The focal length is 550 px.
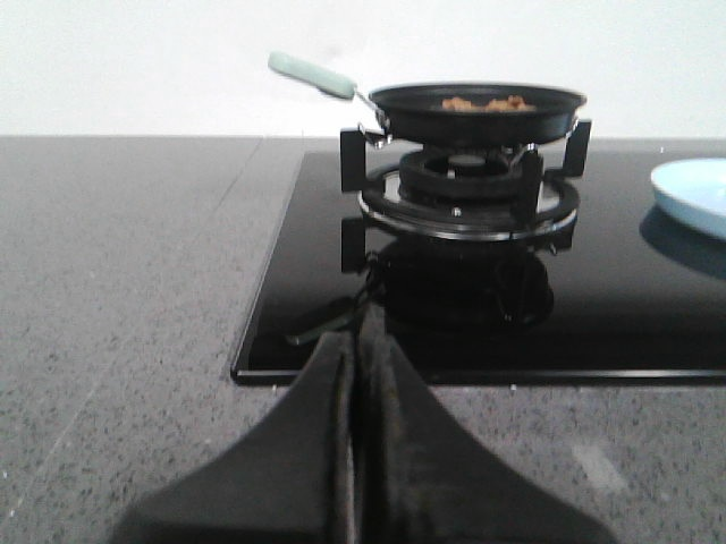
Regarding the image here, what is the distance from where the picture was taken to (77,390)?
246mm

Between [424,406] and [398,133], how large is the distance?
0.331 meters

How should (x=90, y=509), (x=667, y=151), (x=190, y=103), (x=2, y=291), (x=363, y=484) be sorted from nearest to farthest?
(x=363, y=484) → (x=90, y=509) → (x=2, y=291) → (x=667, y=151) → (x=190, y=103)

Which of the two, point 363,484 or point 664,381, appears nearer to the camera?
point 363,484

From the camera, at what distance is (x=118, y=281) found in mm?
344

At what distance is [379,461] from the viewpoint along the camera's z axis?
8.2 centimetres

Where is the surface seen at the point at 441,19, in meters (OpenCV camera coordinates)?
(0.093, -0.272, 0.669)

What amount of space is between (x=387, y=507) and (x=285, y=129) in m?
0.685

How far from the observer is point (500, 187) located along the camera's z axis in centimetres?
41.0

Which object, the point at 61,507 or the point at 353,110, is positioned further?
the point at 353,110

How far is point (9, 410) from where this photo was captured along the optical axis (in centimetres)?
23.4

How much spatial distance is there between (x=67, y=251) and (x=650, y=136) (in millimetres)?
690

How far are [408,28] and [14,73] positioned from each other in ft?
1.579

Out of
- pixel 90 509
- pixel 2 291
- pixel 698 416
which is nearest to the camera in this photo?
pixel 90 509

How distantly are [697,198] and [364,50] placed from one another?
1.330ft

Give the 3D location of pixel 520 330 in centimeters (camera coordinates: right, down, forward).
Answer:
(8.0, 4.3, 28.7)

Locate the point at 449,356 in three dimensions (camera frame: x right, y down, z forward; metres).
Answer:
(0.041, 0.052, 0.265)

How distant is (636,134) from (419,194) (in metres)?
0.447

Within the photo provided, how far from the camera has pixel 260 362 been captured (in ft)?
0.856

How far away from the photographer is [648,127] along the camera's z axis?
0.728 meters

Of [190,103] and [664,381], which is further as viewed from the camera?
[190,103]

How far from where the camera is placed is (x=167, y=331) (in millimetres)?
291

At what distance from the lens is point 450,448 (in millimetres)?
75
